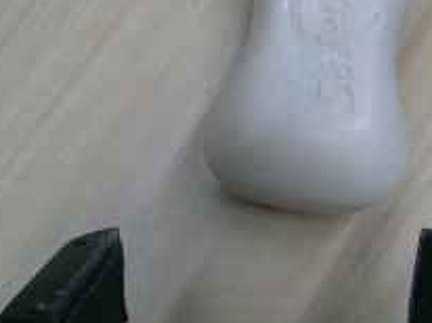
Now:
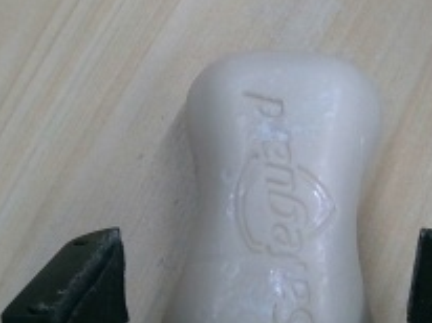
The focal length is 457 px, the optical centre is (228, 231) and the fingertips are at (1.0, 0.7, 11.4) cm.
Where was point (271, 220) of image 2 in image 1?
[321, 16]
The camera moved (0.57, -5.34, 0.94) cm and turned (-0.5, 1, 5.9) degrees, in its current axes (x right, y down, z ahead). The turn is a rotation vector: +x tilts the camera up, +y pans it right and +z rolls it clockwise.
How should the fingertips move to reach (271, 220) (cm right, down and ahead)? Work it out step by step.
Same point in image 1: (321, 16)
Lens distortion: small
Corrected for the turn = (321, 16) rotated by (0.5, -1, -5.9) degrees = (290, 4)
Shift in y = 4 - 220 = -216 px
Pixels from centre = 4 - 231 = -227 px
Depth = (focal length × move down - pixels from centre × move ahead) / shift = (457 × (-5.34) - (-227) × 0.94) / (-216) = (-2440.38 - (-213.38)) / (-216) = -2227 / (-216) = 10.3 cm
Right of the camera = (x - centre x) × depth / focal length = (271 - 228) × 10.3 / 457 = 1.0 cm
Down from the camera = (y - centre y) × depth / focal length = (220 - 231) × 10.3 / 457 = -0.2 cm
From the fingertips = (right, down, depth) - fingertips = (1.0, -0.2, 10.3) - (1.0, 0.7, 11.4) = (0.0, -0.9, -1.1) cm
Between the fingers? maybe
